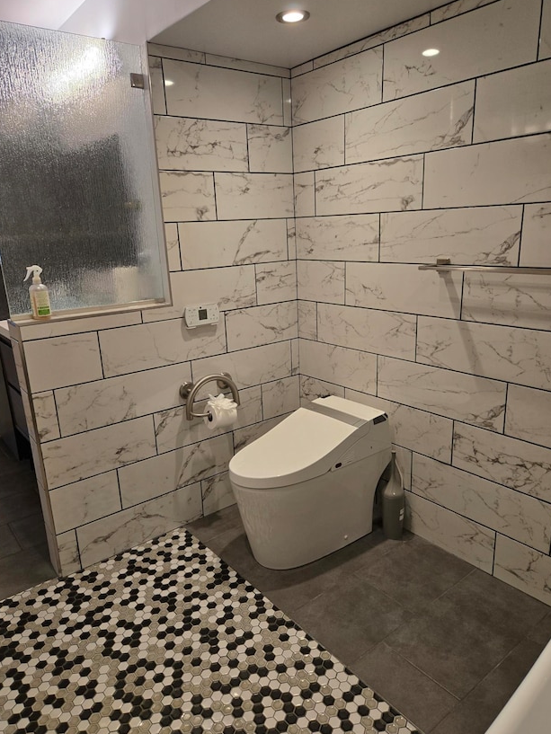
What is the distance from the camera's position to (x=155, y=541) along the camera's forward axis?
240cm

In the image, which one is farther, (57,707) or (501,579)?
(501,579)

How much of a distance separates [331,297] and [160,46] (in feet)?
4.18

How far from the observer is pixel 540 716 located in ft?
3.27

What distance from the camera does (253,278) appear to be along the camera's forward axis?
2.54 m

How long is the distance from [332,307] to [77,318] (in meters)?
1.17

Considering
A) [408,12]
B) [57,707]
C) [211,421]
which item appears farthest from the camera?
[211,421]

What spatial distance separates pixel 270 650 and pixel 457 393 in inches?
45.7

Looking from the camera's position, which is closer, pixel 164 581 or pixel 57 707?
pixel 57 707

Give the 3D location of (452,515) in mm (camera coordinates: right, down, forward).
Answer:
(736, 616, 2184)

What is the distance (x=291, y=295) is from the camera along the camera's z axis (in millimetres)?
2719

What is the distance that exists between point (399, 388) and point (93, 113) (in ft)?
5.49

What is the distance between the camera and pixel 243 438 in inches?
105

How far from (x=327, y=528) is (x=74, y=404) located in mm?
1149

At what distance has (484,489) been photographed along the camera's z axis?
2.04 m

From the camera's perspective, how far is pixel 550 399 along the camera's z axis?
177 cm

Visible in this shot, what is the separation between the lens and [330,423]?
2.28 m

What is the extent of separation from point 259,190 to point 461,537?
5.84ft

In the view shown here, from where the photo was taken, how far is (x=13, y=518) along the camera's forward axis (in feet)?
8.49

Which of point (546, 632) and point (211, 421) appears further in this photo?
point (211, 421)

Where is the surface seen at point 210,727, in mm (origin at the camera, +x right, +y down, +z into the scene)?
(-186, 1034, 1503)

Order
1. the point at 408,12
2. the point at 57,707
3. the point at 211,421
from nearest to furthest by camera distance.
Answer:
1. the point at 57,707
2. the point at 408,12
3. the point at 211,421

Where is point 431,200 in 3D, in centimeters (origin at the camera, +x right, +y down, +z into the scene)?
(60, -63, 201)
